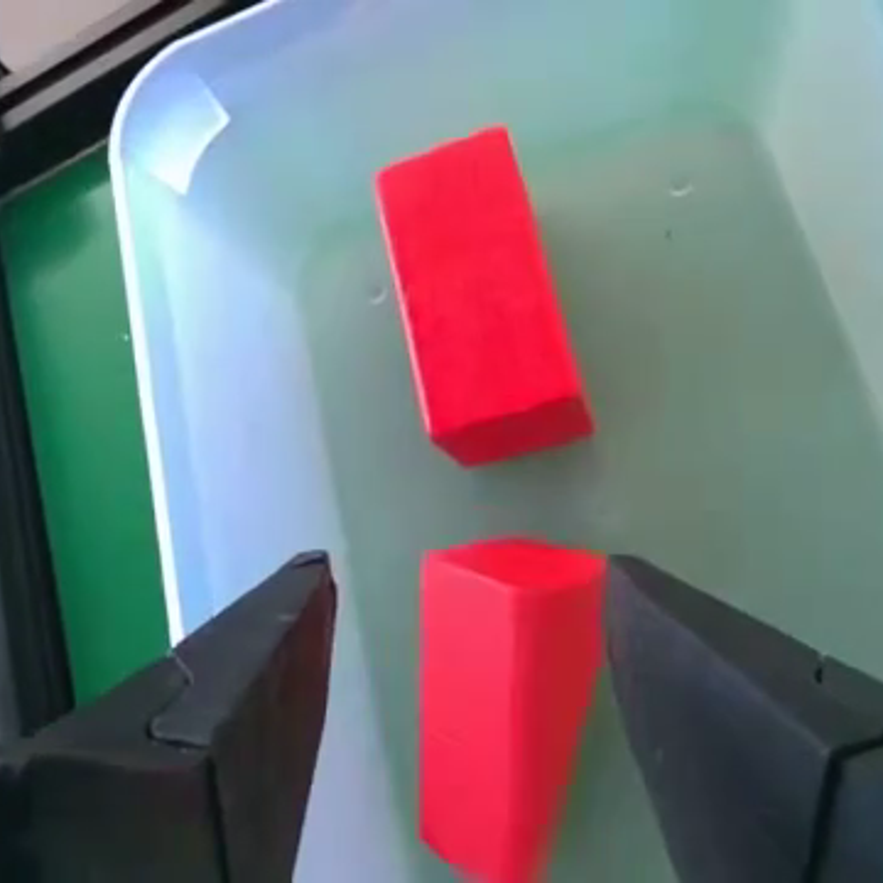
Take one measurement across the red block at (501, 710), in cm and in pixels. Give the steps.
Actual size ≈ 3.1 cm
Edges: (421, 708), (588, 713)
Size in the image = √((588 - 421)² + (713 - 708)²) = 167 px
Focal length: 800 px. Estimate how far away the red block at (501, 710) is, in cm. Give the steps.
Depth = focal length · actual size / size in the image = 800 · 3.1 / 167 = 14.9 cm
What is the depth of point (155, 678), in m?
0.070
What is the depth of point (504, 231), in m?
0.162
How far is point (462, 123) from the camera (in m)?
0.188
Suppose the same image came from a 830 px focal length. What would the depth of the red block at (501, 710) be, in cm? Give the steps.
Depth = focal length · actual size / size in the image = 830 · 3.1 / 167 = 15.4 cm
